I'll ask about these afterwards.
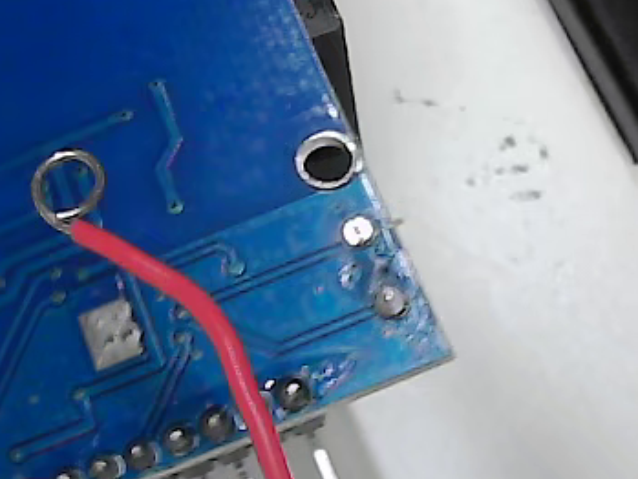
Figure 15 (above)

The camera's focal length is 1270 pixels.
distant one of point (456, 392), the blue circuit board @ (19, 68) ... Point (456, 392).
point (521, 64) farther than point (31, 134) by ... 0.087 m.
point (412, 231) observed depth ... 0.253 m.
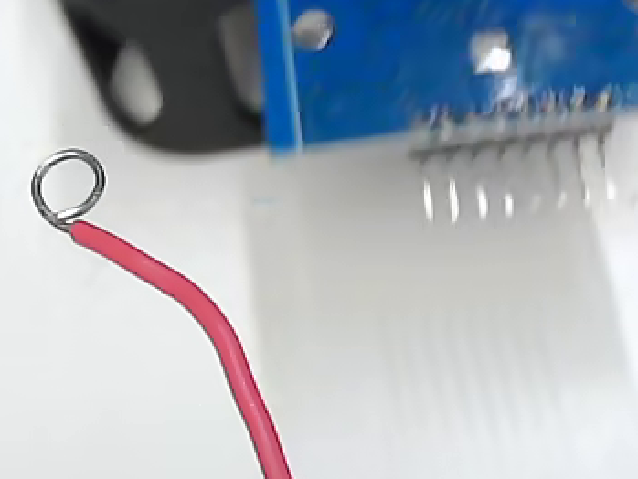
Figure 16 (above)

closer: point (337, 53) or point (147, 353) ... Point (337, 53).
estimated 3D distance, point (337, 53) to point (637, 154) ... 0.110 m.
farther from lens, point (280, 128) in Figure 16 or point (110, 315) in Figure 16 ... Point (110, 315) in Figure 16.
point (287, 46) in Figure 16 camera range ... 0.261 m.
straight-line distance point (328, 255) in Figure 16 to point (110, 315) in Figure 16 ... 0.060 m.
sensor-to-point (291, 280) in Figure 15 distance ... 0.164 m.
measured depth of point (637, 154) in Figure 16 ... 0.331 m.
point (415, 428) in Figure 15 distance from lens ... 0.237 m.
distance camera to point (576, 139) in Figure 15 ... 0.257 m.
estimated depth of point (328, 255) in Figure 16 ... 0.329 m.
